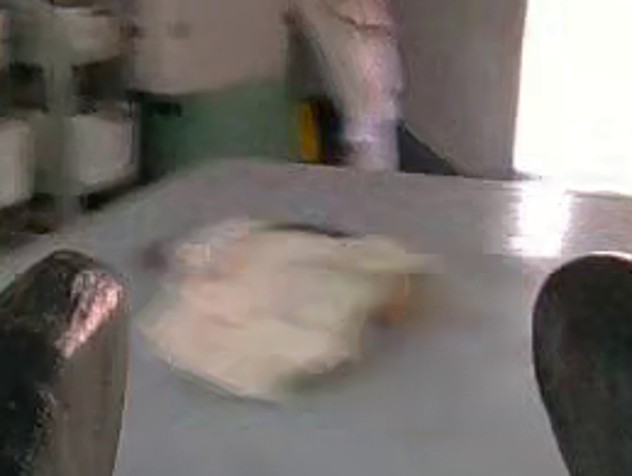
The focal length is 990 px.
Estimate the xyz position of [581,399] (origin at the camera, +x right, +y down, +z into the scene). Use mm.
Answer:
(24, 15, 94)

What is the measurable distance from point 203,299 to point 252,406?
0.055 metres

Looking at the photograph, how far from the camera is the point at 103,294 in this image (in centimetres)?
9.4

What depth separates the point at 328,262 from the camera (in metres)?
0.461

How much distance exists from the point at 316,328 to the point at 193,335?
55 mm

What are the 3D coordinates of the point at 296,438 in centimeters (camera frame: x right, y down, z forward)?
(-0.9, 8.0, 40.1)

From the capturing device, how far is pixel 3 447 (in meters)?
0.064

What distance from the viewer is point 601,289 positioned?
96 millimetres

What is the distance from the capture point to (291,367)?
430mm

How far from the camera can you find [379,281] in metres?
0.465

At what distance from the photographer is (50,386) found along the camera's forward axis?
71 mm

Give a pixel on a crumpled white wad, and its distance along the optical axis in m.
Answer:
(272, 301), 0.440 m

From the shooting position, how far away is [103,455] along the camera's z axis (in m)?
0.091
